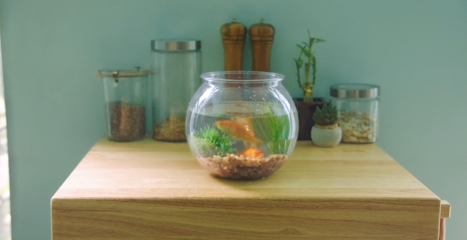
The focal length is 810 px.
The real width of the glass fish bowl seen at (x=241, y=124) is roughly 20 cm.
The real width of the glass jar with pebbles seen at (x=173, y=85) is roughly 9 cm.
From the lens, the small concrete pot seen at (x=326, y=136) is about 165 cm away.
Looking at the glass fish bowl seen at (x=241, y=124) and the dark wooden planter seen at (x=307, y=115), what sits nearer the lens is the glass fish bowl.
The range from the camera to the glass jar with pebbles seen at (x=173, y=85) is 171 cm.
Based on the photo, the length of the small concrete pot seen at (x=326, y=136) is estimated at 6 cm.
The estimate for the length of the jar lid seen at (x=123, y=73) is 11 cm.
